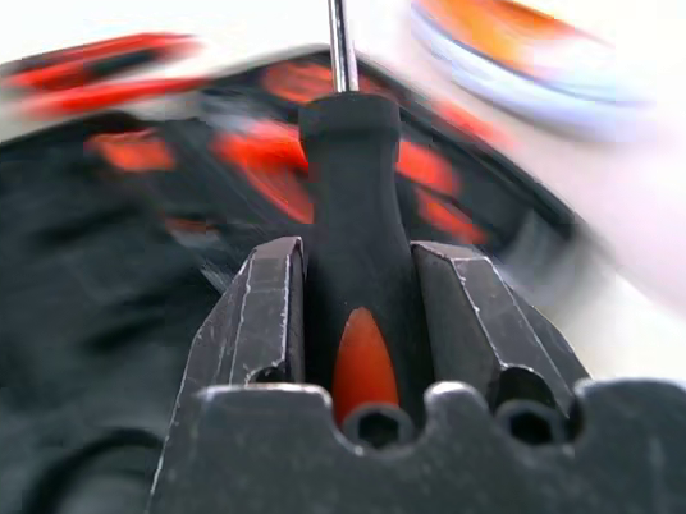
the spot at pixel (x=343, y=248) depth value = 9.2 centimeters.
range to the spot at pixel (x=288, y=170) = 24.3 centimeters.
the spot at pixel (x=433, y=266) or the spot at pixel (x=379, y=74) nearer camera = The spot at pixel (x=433, y=266).
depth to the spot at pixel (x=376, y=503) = 4.1 centimeters.
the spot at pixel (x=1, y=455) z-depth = 16.4 centimeters.
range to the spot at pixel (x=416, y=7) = 35.1 centimeters.
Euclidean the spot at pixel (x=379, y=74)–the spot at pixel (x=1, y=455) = 27.5 centimeters.
